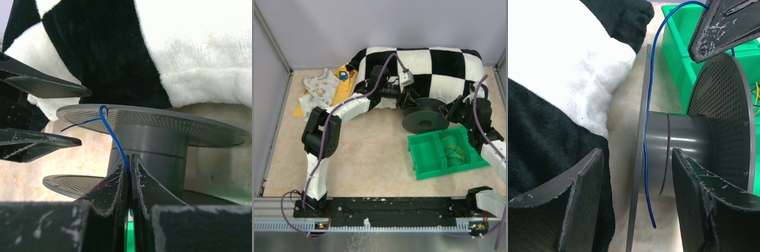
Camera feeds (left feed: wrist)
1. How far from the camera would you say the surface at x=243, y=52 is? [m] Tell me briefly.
Somewhere near 0.180 m.
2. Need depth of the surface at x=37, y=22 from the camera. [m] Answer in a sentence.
It's about 0.293 m away.
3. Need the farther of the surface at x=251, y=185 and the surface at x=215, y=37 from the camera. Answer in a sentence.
It's the surface at x=251, y=185.
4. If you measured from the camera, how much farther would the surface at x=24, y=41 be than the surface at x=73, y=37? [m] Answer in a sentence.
The surface at x=24, y=41 is farther by 0.061 m.
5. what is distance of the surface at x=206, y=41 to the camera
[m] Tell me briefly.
0.189 m.
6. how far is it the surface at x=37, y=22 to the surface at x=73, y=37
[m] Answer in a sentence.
They're about 0.073 m apart.
